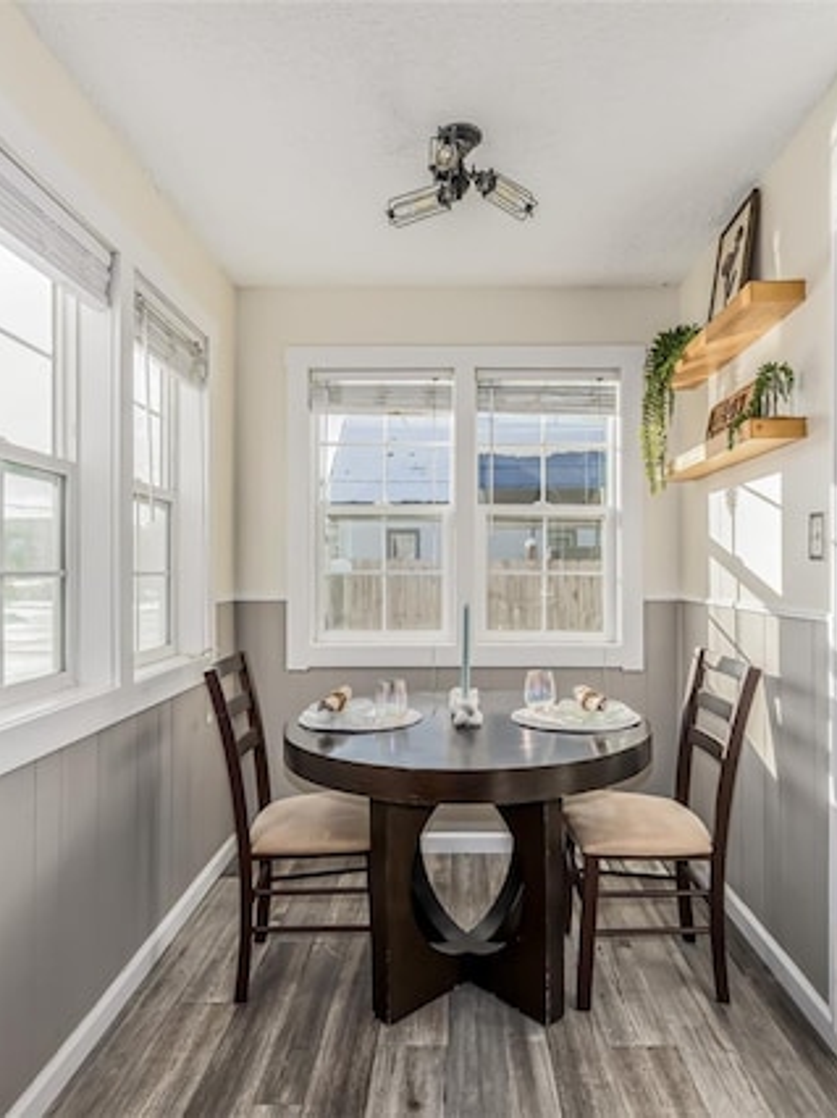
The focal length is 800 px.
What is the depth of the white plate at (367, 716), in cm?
247.6
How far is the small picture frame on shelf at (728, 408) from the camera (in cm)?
267.8
